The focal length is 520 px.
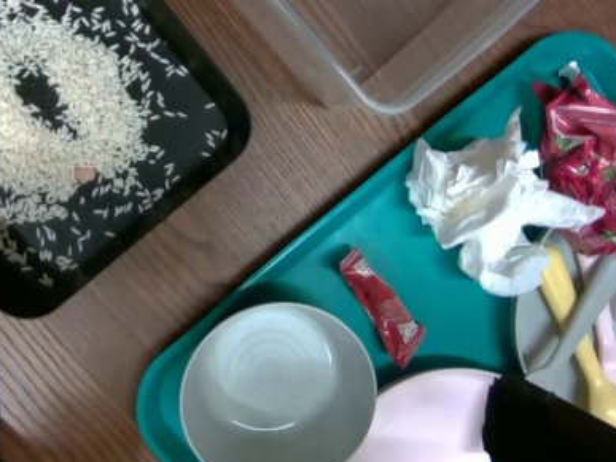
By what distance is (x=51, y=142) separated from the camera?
12.03 inches

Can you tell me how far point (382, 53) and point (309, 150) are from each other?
0.268 feet

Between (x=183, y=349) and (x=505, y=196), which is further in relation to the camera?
(x=183, y=349)

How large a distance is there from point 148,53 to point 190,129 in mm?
54

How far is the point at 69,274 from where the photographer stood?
0.32 m

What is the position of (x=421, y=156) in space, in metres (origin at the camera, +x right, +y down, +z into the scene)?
(0.070, -0.047, 0.335)

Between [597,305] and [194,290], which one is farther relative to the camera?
[597,305]

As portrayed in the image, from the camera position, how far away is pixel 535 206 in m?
0.33

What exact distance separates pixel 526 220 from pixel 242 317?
0.19 metres

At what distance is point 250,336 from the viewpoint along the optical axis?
351 millimetres

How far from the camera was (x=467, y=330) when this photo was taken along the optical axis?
0.39m

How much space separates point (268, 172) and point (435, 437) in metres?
0.23

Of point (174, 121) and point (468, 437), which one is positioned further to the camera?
point (468, 437)

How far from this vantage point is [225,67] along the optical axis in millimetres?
328

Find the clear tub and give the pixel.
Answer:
(400, 3)

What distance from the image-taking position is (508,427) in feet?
0.31

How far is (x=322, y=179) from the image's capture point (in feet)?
1.16

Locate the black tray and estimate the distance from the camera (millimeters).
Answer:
(191, 139), 327 millimeters

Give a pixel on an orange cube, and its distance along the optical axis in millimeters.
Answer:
(81, 172), 312 millimeters

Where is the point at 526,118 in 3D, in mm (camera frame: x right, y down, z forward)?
(149, -78, 377)
